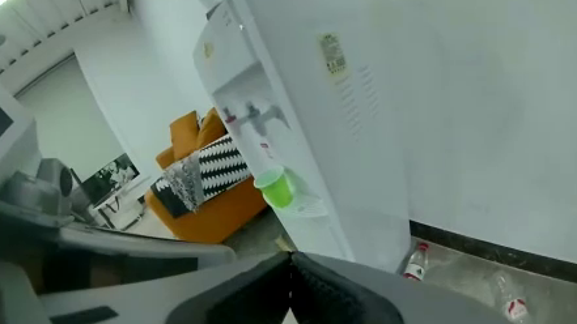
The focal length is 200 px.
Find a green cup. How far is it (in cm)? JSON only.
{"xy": [274, 184], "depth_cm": 39.7}
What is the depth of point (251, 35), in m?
0.228
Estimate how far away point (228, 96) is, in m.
0.382
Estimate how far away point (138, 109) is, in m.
2.387
